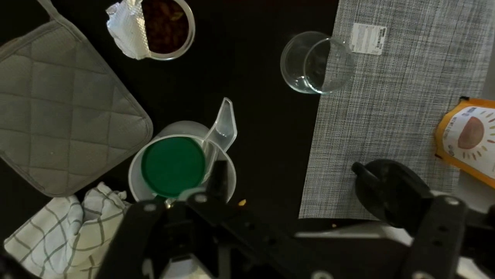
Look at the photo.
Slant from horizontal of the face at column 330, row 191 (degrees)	2 deg
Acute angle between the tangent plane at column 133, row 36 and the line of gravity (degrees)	84 deg
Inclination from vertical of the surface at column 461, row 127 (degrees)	10 deg
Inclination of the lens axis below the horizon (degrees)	69 deg
